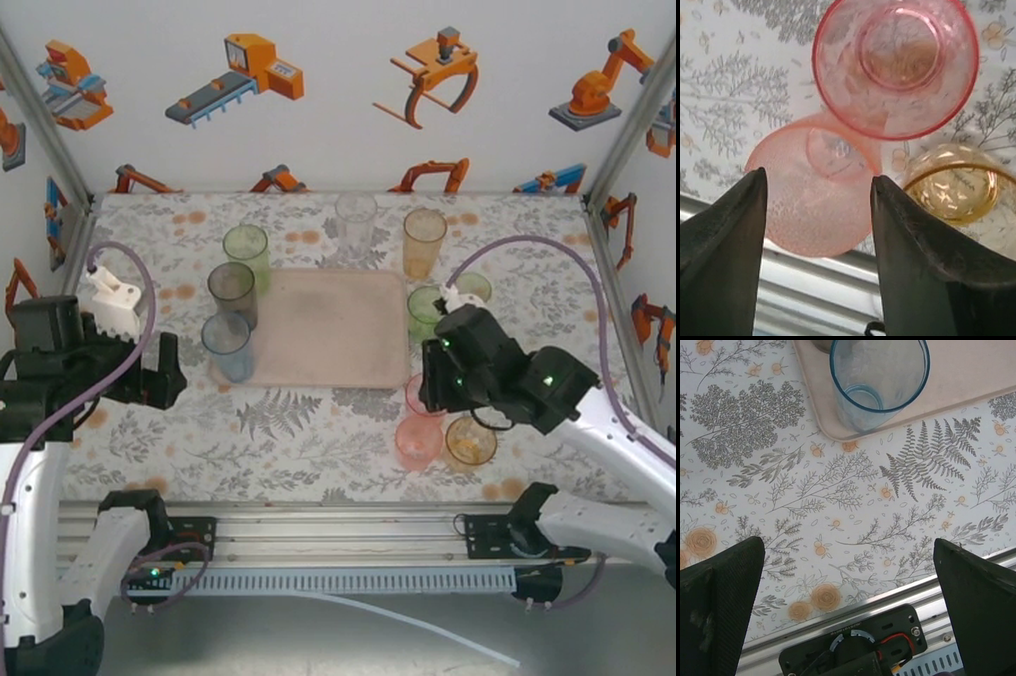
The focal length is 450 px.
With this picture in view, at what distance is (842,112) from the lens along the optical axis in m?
0.236

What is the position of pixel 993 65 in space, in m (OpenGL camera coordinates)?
(0.098, 0.069, -0.299)

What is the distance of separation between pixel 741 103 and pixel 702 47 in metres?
0.052

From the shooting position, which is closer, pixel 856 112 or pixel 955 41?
pixel 856 112

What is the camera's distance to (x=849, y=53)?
0.290 meters

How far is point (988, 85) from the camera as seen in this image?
304 mm

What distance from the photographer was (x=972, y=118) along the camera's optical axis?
1.025 ft

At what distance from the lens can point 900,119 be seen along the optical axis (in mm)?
262

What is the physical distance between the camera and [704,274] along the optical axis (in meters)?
0.072

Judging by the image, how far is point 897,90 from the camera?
1.005ft

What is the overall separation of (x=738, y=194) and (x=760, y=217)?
1.6cm

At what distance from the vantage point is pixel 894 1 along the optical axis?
290mm

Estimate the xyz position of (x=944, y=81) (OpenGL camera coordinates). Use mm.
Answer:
(60, 54, -277)

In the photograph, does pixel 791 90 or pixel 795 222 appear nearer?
pixel 795 222

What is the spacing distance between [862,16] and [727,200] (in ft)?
0.695

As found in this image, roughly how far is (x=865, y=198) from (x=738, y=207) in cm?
13.6

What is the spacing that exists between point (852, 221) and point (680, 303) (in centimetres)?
18.6

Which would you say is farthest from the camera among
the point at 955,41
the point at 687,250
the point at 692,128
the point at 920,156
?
the point at 692,128

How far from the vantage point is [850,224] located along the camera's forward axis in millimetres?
244

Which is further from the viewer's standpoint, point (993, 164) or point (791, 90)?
point (791, 90)

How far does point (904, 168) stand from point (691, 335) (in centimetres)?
27.4

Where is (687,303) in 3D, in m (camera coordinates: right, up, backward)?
(-0.022, -0.019, -0.062)

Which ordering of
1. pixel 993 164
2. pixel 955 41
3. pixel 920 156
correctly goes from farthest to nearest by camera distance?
1. pixel 920 156
2. pixel 955 41
3. pixel 993 164
